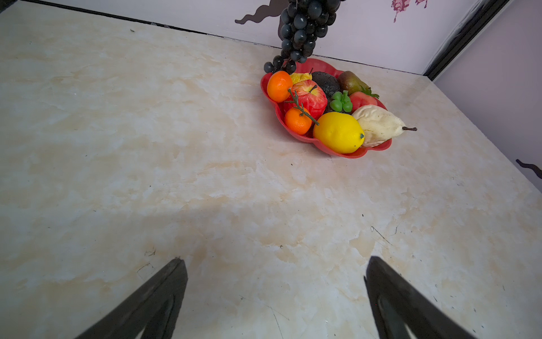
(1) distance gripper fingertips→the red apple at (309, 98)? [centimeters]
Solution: ~26.2 cm
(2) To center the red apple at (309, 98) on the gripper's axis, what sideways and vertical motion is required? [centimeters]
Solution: right 5.8 cm / up 3.7 cm
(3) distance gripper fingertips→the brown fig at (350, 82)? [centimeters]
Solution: ~38.1 cm
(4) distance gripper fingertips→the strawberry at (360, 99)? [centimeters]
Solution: ~35.0 cm
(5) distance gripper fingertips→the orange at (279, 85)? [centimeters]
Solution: ~24.9 cm
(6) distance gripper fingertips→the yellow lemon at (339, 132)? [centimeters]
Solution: ~22.3 cm
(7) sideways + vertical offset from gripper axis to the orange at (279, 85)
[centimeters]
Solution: right 0.9 cm / up 5.6 cm
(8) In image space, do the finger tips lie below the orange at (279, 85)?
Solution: yes
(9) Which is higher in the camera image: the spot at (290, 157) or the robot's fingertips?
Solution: the spot at (290, 157)
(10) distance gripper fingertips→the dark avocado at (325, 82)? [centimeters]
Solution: ~35.7 cm
